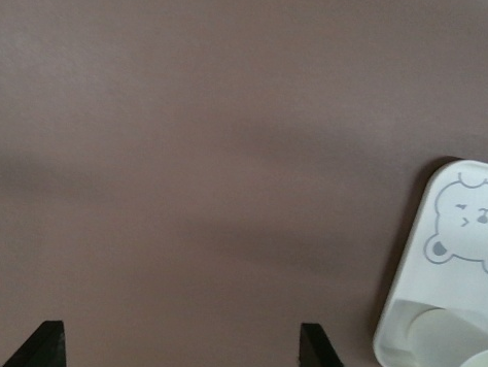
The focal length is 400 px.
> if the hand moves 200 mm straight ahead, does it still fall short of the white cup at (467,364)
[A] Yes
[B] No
B
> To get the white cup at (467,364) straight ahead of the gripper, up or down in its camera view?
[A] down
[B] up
A
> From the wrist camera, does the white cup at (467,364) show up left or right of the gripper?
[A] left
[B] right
B
